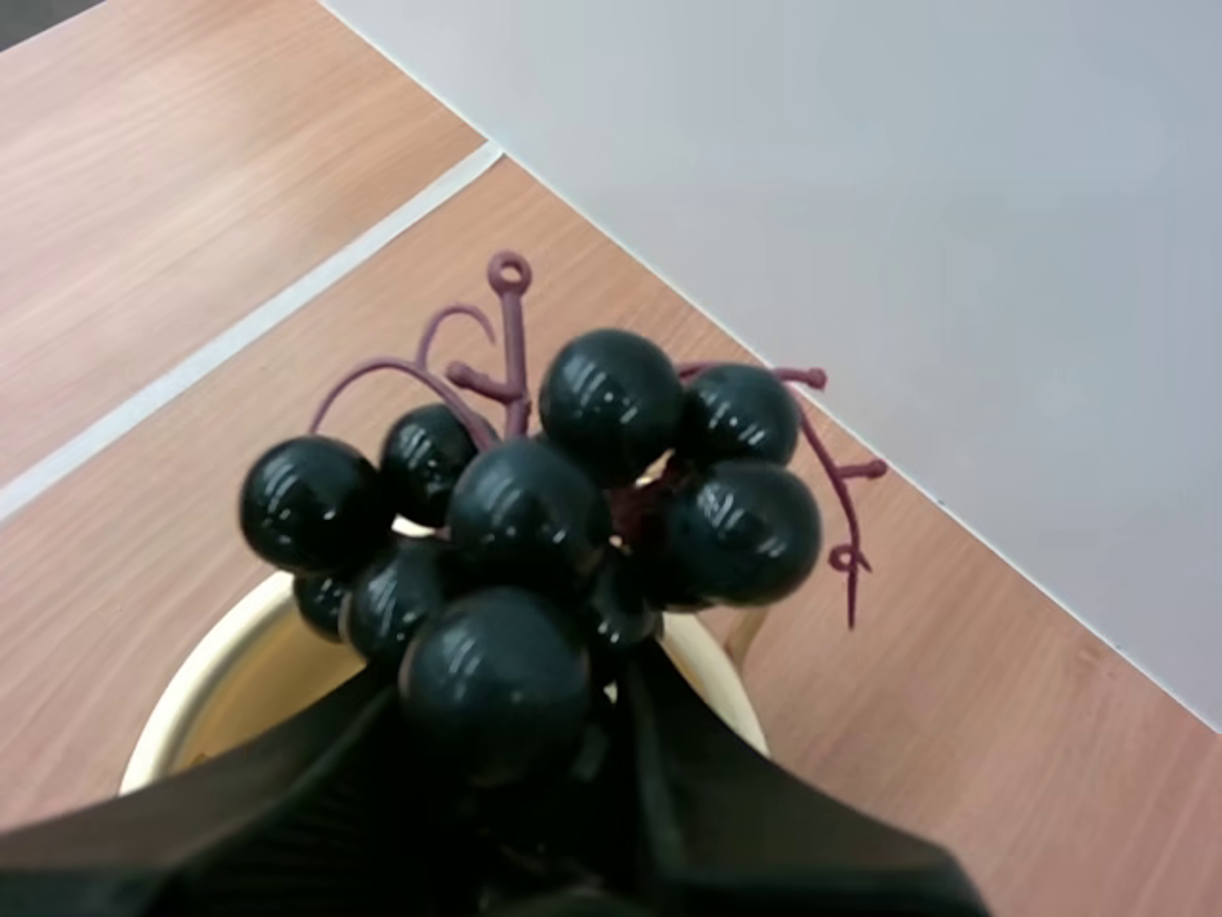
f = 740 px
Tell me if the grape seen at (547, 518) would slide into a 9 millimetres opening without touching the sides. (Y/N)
N
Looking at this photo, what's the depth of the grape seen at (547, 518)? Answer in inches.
3.8
